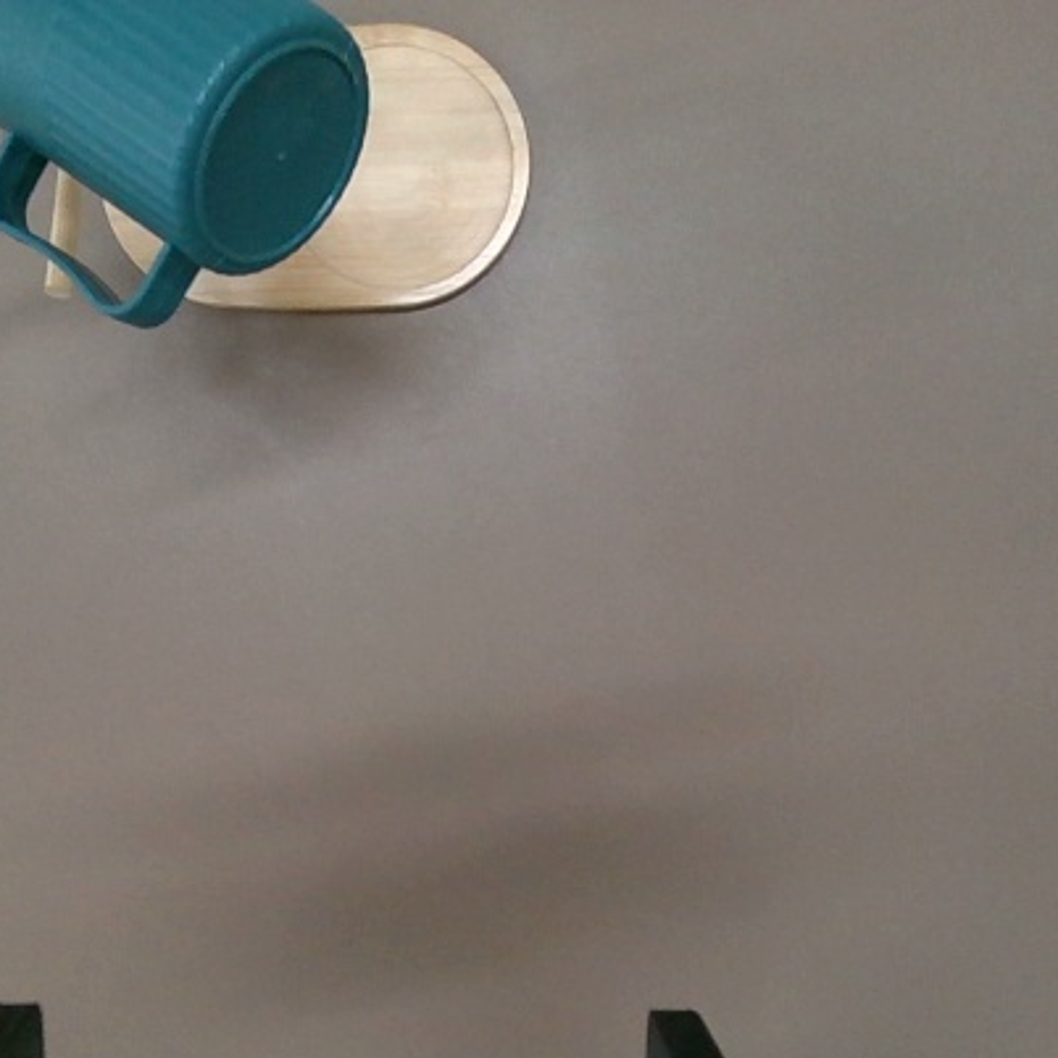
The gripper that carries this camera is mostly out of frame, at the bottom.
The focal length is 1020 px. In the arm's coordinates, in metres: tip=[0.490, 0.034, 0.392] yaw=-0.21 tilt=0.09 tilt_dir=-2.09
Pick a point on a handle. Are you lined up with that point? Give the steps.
Handle: at (17, 169)
Going straight down, the gripper lands at: (415, 628)
Error right in the picture ≈ -0.120 m
Error up in the picture ≈ 0.187 m
Picture right, in the arm's axes = (cos(yaw), sin(yaw)) = (cos(-0.21), sin(-0.21)) = (0.978, -0.208)
Picture up, in the arm's axes = (-sin(yaw), cos(yaw)) = (0.208, 0.978)
Move = error right × picture right + error up × picture up = -0.120 × (0.978, -0.208) + 0.187 × (0.208, 0.978) = (-0.078, 0.208) m
Goal = tip + move = (0.490, 0.034) + (-0.078, 0.208) = (0.412, 0.242) m
Length of the move = √((-0.078)² + 0.208²) = 0.222 m
Lined up (within 0.02 m)? 0.222 ≥ 0.02, so no
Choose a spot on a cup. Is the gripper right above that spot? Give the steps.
Cup: at (209, 117)
Going straight down, the gripper lands at: (415, 628)
Error right in the picture ≈ -0.044 m
Error up in the picture ≈ 0.184 m
Picture right, in the arm's axes = (cos(yaw), sin(yaw)) = (cos(-0.21), sin(-0.21)) = (0.978, -0.208)
Picture up, in the arm's axes = (-sin(yaw), cos(yaw)) = (0.208, 0.978)
Move = error right × picture right + error up × picture up = -0.044 × (0.978, -0.208) + 0.184 × (0.208, 0.978) = (-0.005, 0.189) m
Goal = tip + move = (0.490, 0.034) + (-0.005, 0.189) = (0.485, 0.223) m
Length of the move = √((-0.005)² + 0.189²) = 0.189 m
Lined up (within 0.02 m)? 0.189 ≥ 0.02, so no
